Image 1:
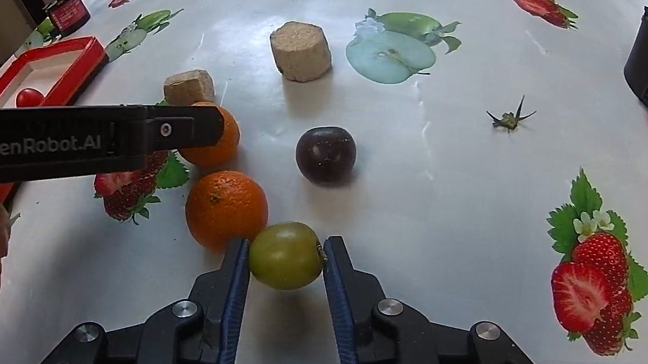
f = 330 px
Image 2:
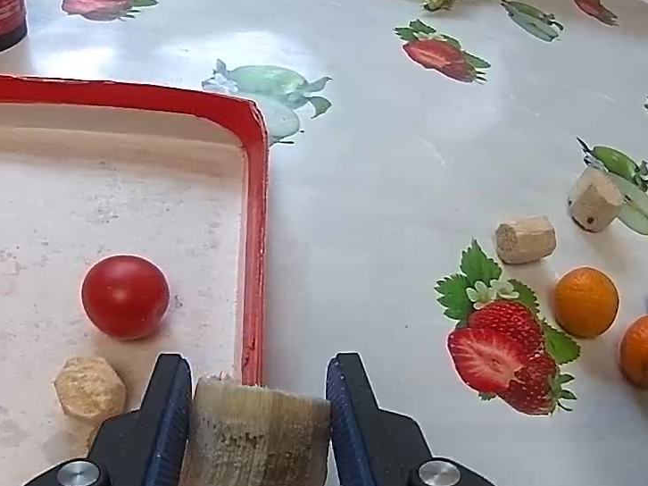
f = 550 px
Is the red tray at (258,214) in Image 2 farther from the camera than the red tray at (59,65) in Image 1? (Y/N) N
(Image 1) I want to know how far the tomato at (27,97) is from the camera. 24.2cm
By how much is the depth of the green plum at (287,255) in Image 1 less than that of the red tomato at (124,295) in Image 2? 8.5cm
